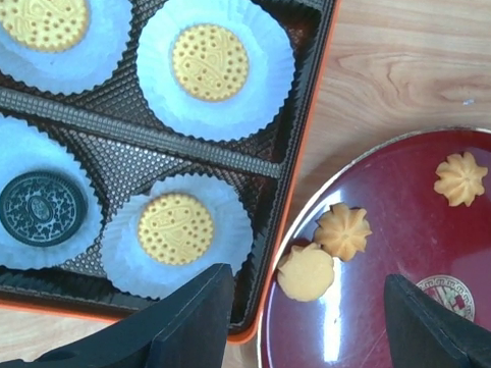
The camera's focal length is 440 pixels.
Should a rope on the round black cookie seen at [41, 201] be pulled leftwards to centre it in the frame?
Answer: no
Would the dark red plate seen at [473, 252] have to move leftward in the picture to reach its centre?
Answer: yes
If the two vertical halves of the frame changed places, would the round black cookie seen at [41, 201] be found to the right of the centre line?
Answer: yes
